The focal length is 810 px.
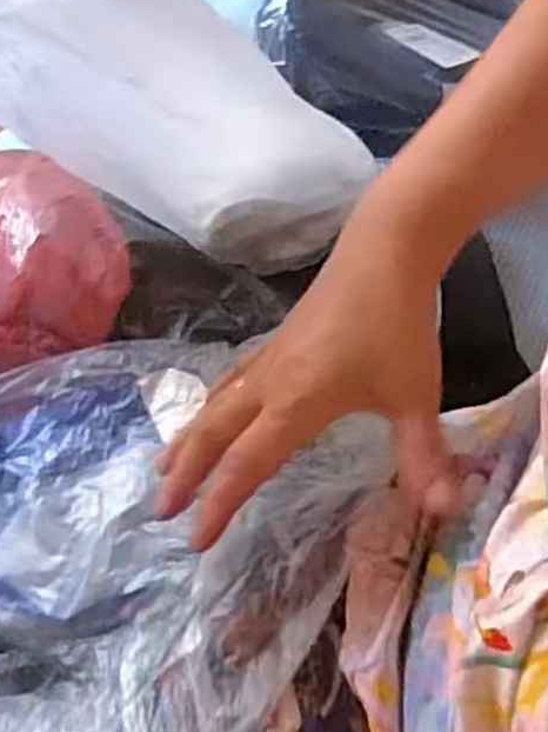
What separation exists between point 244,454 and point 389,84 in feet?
1.239

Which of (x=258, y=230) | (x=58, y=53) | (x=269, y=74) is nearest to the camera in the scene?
(x=58, y=53)

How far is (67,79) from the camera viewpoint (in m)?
0.409

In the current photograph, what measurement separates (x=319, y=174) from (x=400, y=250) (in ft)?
0.575

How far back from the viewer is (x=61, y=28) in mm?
390

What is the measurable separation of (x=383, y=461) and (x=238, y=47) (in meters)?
0.245

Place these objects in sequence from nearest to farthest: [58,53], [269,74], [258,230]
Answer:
[58,53], [269,74], [258,230]

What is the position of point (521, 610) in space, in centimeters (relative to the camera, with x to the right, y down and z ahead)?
(8.4, 8.1, 30.5)

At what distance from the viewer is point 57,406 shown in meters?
0.478

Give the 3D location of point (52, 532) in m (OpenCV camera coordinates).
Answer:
(-0.117, 0.085, 0.439)

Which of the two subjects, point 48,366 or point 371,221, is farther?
point 48,366

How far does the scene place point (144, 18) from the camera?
412 millimetres

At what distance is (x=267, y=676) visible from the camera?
37.8 centimetres

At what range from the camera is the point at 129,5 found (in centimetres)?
40.7

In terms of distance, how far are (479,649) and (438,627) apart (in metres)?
0.048

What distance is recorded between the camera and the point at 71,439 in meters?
0.471

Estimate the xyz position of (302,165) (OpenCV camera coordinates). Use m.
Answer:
(0.018, -0.130, 0.510)

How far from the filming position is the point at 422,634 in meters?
0.366

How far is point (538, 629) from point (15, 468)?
280 mm

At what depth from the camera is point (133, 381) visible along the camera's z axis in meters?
0.493

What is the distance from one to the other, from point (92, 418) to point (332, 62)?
342 mm

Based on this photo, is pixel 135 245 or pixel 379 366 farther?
pixel 135 245

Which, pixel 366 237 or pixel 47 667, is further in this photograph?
pixel 47 667
